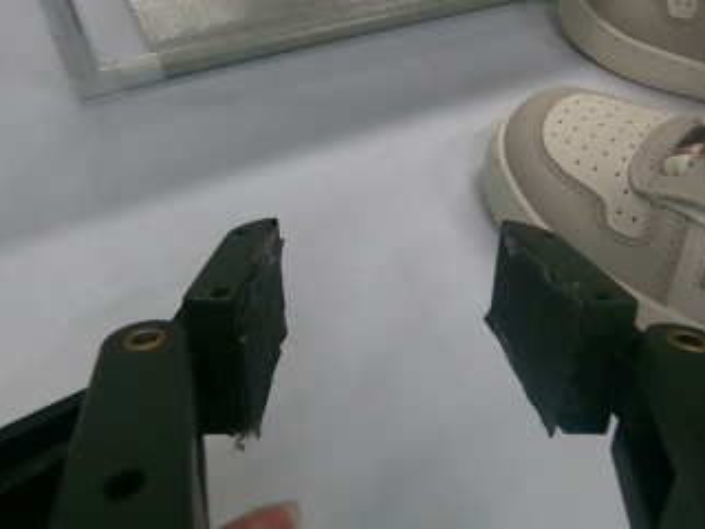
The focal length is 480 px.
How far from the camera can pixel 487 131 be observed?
21.3 centimetres

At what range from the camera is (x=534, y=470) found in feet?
0.462

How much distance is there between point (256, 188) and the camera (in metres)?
0.184

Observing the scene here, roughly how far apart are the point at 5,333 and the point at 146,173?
72 mm

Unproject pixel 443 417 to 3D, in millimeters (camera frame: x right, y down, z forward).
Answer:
(28, 47, 146)

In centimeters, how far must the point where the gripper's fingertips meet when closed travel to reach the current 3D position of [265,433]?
7.0

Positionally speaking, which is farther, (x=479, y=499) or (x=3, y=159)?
(x=3, y=159)

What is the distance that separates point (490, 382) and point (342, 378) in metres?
0.048

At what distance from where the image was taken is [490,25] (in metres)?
0.255

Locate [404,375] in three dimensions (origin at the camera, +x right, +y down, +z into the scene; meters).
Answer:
(0.016, 0.035, 0.152)

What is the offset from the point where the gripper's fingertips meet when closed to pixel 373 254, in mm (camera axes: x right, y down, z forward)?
(1, 1, 66)

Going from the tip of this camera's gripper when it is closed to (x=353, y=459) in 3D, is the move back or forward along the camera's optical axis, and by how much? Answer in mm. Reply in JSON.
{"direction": "forward", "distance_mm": 30}

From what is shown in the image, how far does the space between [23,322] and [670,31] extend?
29.7 cm

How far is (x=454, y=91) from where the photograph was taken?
22.5cm

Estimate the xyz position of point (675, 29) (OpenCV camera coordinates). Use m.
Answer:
(0.154, -0.112, 0.225)

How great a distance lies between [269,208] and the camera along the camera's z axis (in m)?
0.180

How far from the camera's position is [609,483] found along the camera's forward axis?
0.141 metres

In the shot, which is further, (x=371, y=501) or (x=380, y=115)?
(x=380, y=115)

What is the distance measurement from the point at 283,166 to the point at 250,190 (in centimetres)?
1.7

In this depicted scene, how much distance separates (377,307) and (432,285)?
0.022 meters

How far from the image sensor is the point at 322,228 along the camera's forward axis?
0.582 feet

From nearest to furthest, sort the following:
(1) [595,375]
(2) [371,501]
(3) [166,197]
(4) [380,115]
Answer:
1. (1) [595,375]
2. (2) [371,501]
3. (3) [166,197]
4. (4) [380,115]

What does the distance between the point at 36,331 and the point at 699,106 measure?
30.5cm

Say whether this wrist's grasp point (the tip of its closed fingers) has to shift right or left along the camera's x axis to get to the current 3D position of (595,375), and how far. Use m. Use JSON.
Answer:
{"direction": "right", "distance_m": 0.034}

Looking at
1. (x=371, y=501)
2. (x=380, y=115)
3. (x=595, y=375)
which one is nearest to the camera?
(x=595, y=375)

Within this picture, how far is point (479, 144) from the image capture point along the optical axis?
208 millimetres

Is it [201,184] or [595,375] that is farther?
[201,184]
